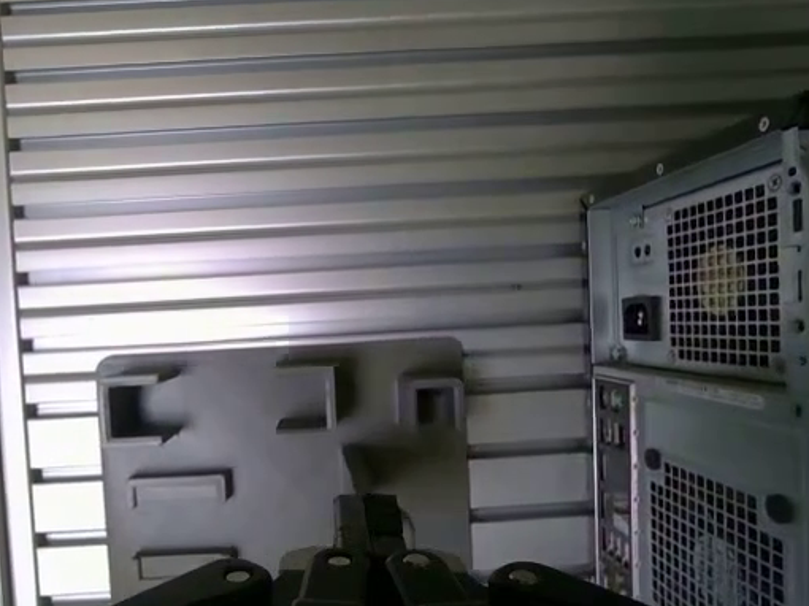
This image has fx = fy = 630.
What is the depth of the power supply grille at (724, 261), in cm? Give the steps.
True span ≈ 7.4 cm
Opposite edges: (724, 194), (724, 365)
Apparent span = 365 − 194 = 171 px
Distance from the camera = focal length × true span ÷ apparent span = 630 × 7.4 ÷ 171 = 27.3 cm
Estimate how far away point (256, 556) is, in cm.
37.2
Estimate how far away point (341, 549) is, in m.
0.125
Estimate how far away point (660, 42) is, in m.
0.365
